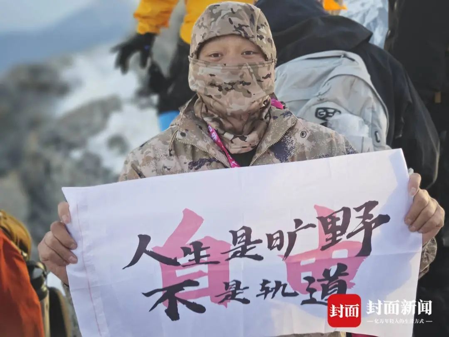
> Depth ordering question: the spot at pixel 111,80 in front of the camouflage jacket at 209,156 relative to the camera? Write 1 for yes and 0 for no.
0
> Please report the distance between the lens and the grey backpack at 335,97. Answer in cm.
I'd estimate 211 centimetres.
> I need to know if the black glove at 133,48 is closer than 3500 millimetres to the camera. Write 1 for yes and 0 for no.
1
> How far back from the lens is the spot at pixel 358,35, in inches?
Close to 86 inches.
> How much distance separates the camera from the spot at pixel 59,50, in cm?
209 centimetres.
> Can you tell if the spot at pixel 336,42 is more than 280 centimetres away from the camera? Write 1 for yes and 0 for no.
0
